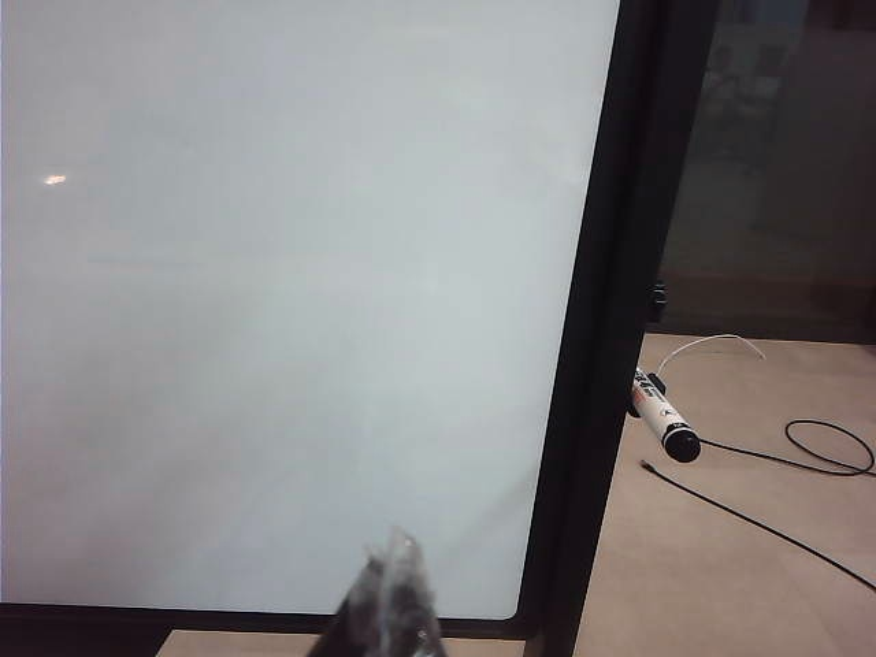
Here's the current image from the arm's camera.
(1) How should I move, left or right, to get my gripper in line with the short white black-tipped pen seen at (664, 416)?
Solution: right
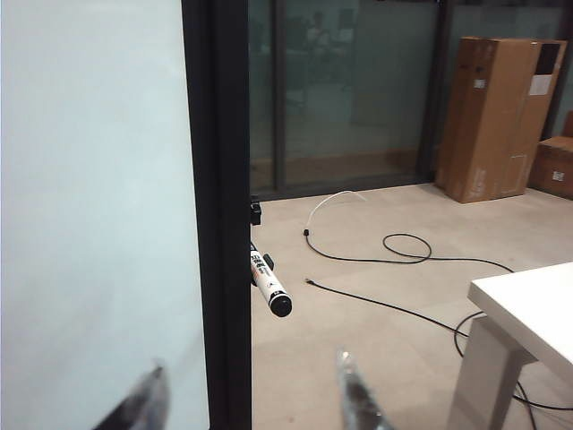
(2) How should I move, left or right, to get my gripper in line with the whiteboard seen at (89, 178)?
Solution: left
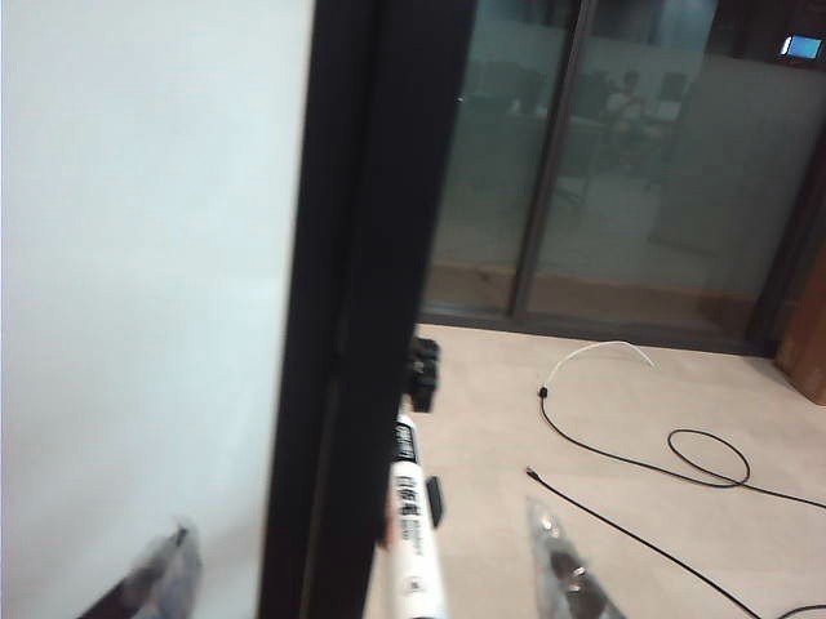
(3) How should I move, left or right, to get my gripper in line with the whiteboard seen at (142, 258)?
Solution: left
